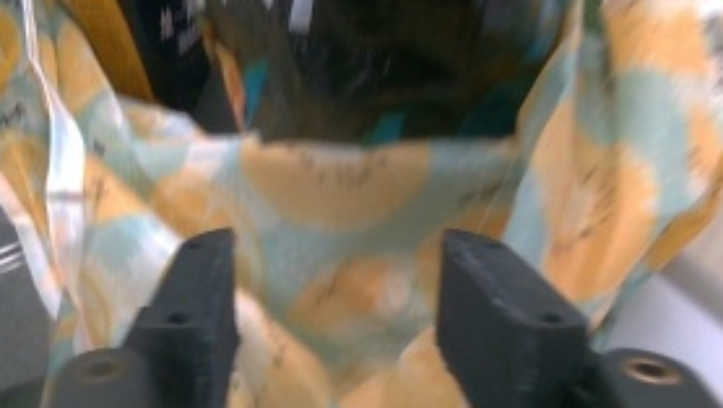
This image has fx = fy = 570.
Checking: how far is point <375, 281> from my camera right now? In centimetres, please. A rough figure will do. 14
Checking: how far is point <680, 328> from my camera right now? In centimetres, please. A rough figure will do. 21
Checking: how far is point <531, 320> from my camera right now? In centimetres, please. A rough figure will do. 7
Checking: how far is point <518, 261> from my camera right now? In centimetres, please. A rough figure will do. 9
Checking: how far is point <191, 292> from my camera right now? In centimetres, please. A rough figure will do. 8
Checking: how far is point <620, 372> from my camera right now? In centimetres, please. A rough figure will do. 7
